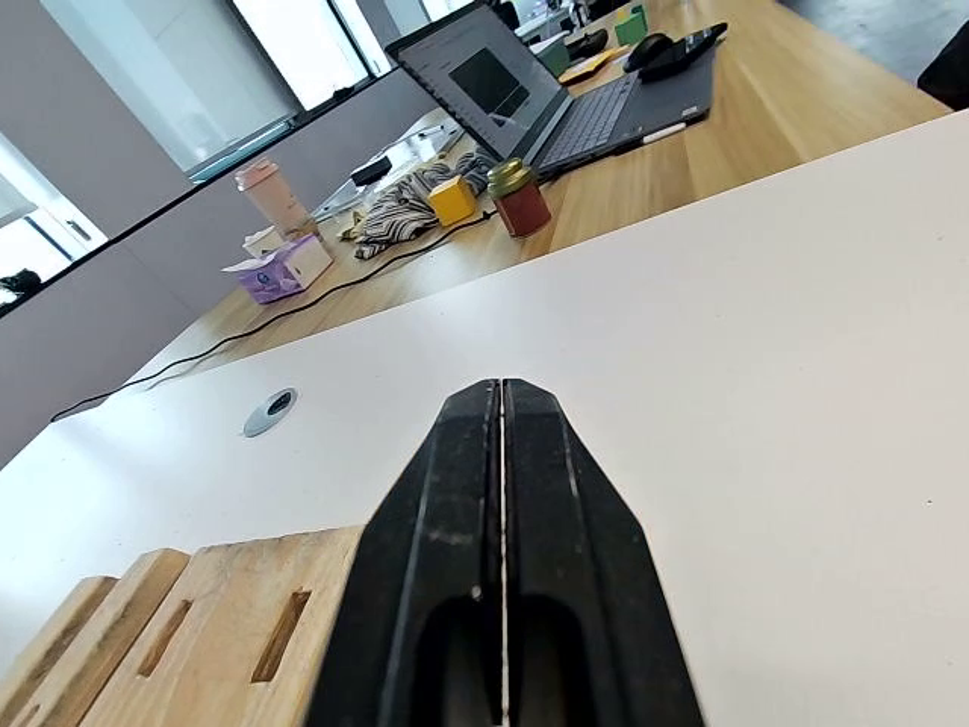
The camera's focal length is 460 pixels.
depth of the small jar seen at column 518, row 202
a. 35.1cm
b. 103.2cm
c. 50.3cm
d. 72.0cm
c
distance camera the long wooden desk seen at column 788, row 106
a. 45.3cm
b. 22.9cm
a
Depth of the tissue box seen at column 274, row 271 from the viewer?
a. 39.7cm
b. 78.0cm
b
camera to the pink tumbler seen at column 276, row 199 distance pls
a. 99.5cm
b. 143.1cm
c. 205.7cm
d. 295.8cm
a
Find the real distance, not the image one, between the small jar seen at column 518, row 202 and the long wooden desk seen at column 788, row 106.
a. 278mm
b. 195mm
a
